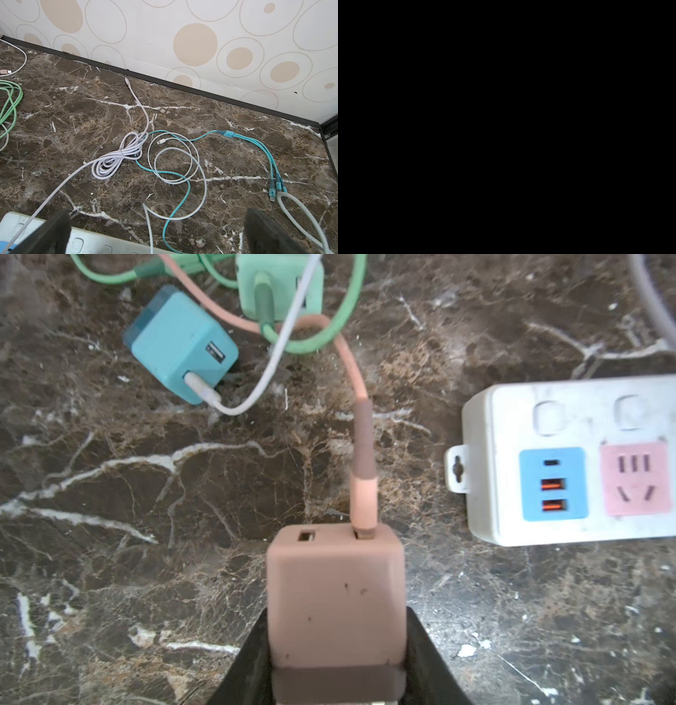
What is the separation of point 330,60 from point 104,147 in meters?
0.509

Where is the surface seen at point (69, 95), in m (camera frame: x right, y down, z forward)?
(-0.234, -0.070, 0.399)

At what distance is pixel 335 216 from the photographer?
1.253 feet

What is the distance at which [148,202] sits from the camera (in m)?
0.324

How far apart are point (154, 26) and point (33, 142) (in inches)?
13.64

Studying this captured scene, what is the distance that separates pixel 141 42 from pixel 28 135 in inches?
12.56

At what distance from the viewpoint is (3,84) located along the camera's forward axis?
376 mm

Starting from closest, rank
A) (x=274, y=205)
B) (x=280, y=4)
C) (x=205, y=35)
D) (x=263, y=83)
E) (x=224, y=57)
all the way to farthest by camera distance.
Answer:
(x=280, y=4)
(x=274, y=205)
(x=205, y=35)
(x=224, y=57)
(x=263, y=83)

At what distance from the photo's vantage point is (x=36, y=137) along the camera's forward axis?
0.335 metres

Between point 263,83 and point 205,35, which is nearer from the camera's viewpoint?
point 205,35

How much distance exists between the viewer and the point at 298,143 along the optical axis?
1.504ft

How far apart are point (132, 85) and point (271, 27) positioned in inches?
12.83

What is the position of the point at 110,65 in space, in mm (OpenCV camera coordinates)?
(-173, -169, 501)

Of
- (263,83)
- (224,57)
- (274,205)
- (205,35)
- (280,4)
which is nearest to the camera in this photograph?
(280,4)

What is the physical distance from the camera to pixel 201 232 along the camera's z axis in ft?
1.043

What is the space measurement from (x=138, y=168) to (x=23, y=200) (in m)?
0.197

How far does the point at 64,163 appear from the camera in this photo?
12.77 inches

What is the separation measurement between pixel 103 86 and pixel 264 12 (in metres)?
0.377

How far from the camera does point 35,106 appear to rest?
0.367m

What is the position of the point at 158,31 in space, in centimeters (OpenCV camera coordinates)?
(-2.7, -21.2, 40.9)

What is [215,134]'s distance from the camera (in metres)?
0.424

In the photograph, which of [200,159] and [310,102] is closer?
[200,159]

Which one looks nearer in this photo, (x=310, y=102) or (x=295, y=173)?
(x=295, y=173)
